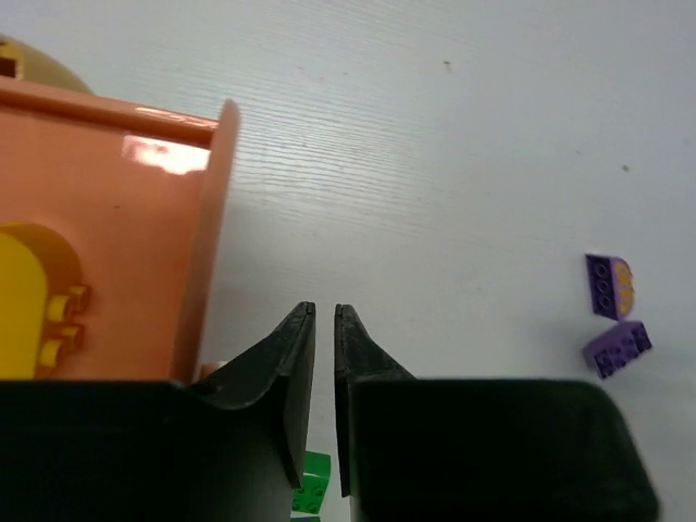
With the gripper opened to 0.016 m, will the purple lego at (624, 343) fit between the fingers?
Nope
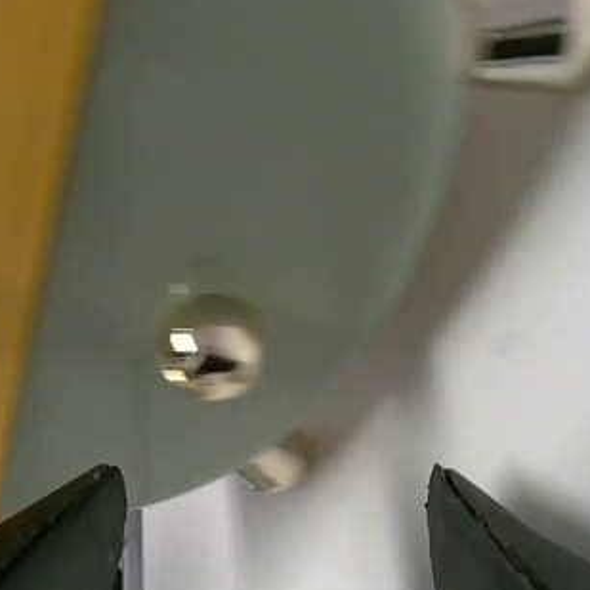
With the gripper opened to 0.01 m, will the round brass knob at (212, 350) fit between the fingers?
Nope
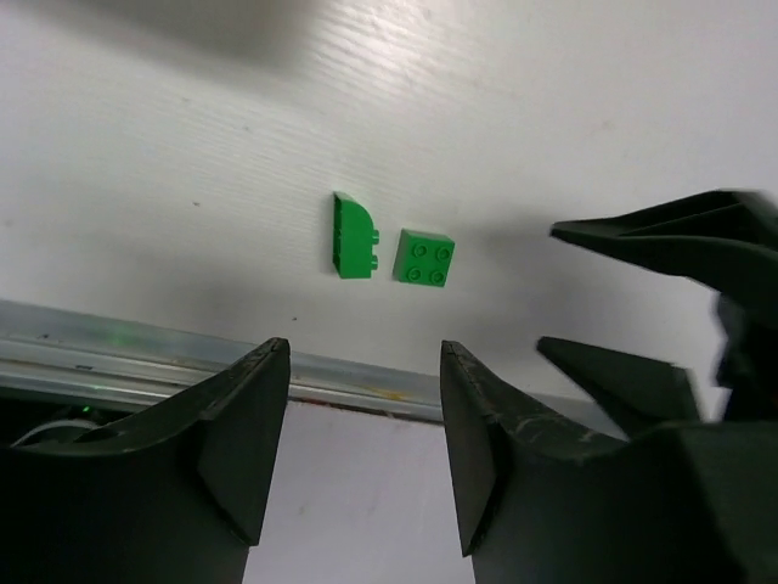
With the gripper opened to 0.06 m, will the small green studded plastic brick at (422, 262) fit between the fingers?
Yep
